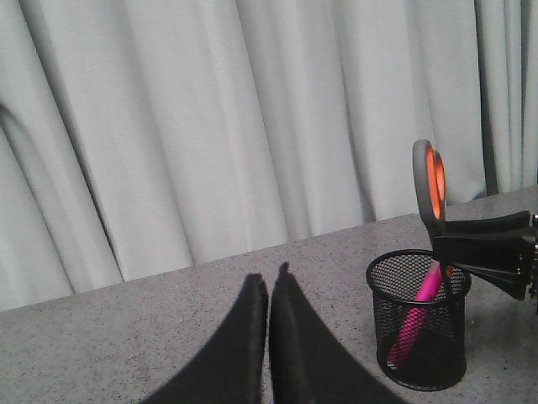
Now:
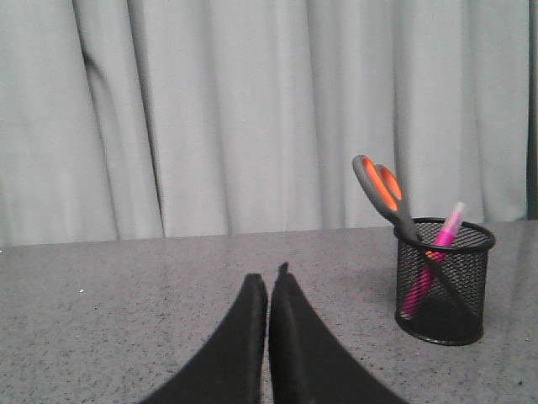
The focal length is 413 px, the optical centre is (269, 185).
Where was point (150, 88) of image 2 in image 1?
[77, 128]
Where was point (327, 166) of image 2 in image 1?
[285, 176]
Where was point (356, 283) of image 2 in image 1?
[332, 314]
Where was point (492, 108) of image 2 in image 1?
[443, 91]
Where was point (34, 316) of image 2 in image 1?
out of view
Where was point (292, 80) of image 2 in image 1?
[235, 97]
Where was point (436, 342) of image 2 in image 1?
[420, 388]
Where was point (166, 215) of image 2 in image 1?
[121, 257]
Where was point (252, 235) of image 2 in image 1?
[217, 261]
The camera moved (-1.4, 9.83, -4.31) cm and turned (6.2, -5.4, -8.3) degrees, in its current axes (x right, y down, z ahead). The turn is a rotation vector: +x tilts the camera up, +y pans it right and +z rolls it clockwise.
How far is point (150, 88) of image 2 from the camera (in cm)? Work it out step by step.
Same point in image 1: (77, 128)
Lens distortion: small
Without the rotation = (77, 128) rotated by (-6.2, 5.4, 8.3) degrees = (131, 151)
Parallax in y = 151 - 88 = 63 px
Pixels from centre = 151 - 185 = -34 px
Depth = (focal length × move down - pixels from centre × move ahead) / parallax = (413 × 9.83 - (-34) × (-4.31)) / 63 = (4059.79 - 146.54) / 63 = 3913.25 / 63 = 62.1 cm
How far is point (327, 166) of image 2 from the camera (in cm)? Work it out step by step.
Same point in image 1: (285, 176)
Lens distortion: small
Without the rotation = (285, 176) rotated by (-6.2, 5.4, 8.3) degrees = (322, 226)
Parallax in y = 226 - 166 = 60 px
Pixels from centre = 226 - 185 = 41 px
Depth = (focal length × move down - pixels from centre × move ahead) / parallax = (413 × 9.83 - 41 × (-4.31)) / 60 = (4059.79 - (-176.71)) / 60 = 4236.5 / 60 = 70.6 cm
